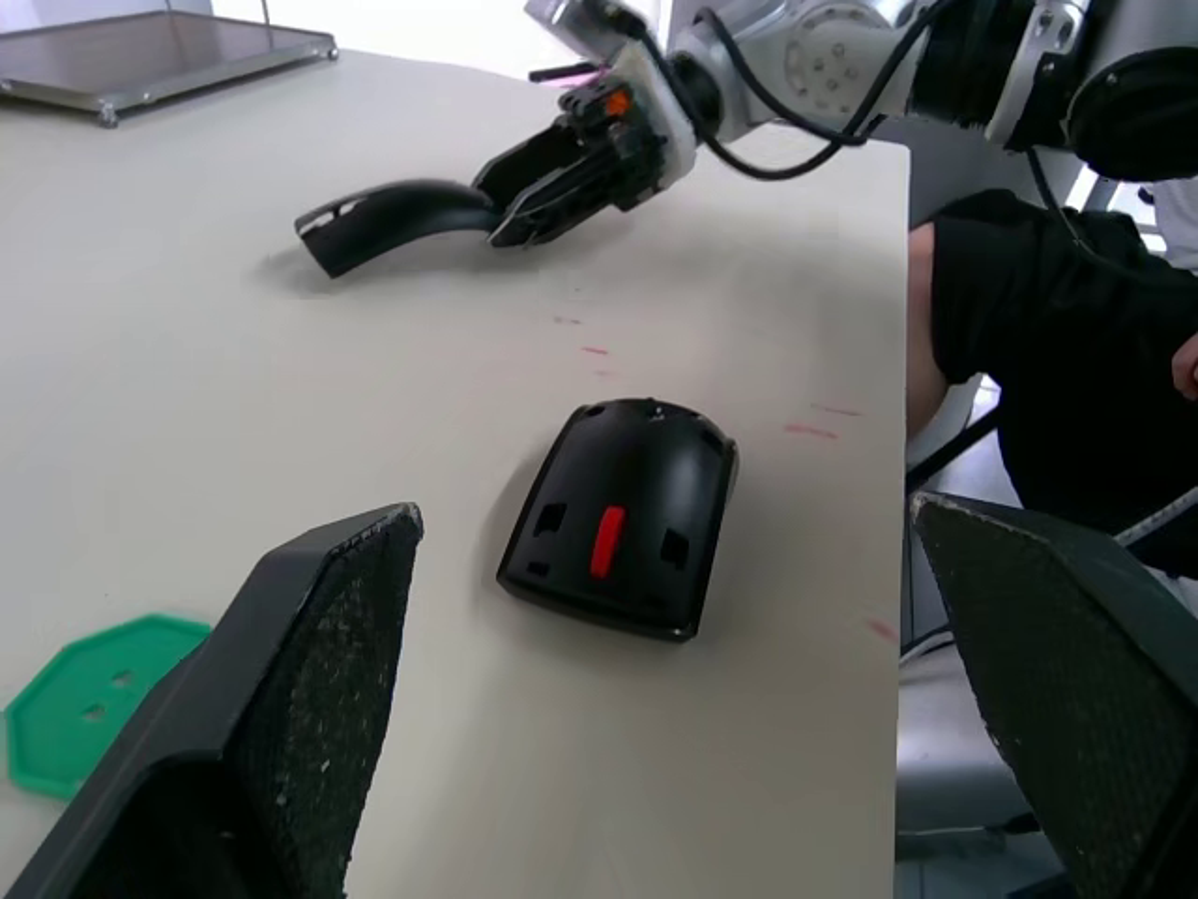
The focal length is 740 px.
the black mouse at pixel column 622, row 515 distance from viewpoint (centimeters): 20.6
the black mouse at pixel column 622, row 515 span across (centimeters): 5.7
